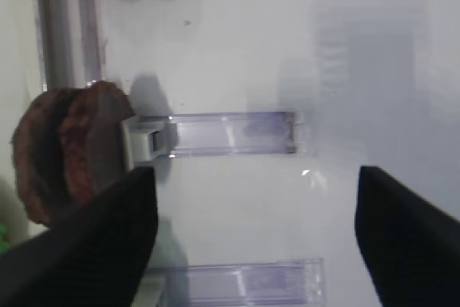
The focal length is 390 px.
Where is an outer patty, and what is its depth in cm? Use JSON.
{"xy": [37, 158], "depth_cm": 22.6}
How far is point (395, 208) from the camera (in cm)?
9.3
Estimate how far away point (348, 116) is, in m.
0.309
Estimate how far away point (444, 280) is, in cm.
7.1
